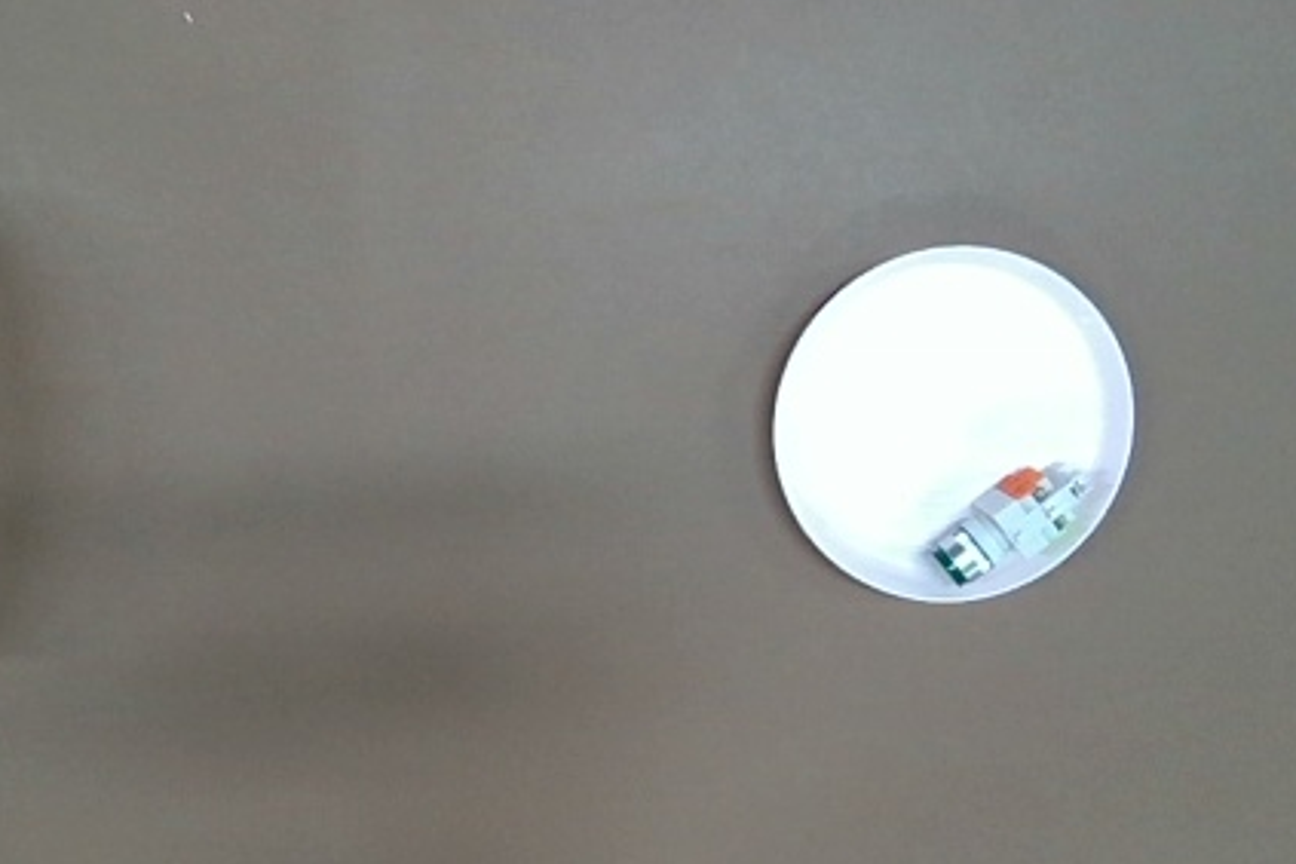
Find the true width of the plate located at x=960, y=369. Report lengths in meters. 0.187 m
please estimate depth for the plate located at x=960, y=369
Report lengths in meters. 0.620 m
